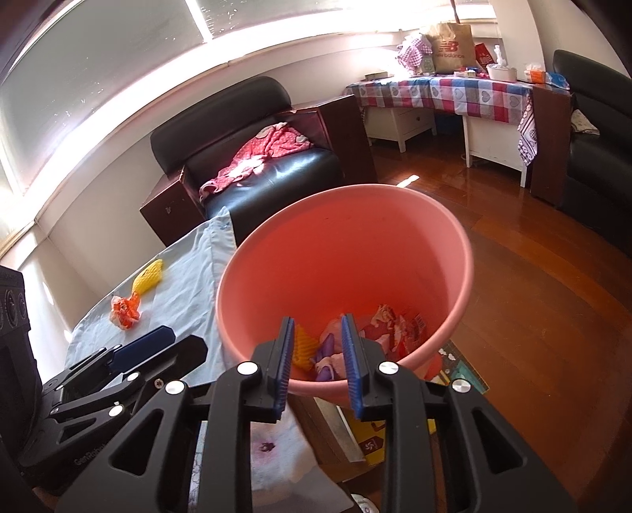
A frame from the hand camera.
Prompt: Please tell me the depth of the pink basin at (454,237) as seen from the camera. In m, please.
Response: Somewhere near 0.175 metres.

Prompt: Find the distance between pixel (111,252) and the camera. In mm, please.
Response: The camera is 1183 millimetres from pixel (111,252).

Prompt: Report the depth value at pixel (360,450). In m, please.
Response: Maybe 0.257 metres.

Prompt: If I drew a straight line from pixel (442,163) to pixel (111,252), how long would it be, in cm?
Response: Around 218.4 centimetres.

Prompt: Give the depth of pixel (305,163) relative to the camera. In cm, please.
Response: The camera is 88.2 centimetres from pixel (305,163).

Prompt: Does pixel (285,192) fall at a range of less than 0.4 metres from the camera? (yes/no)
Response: no

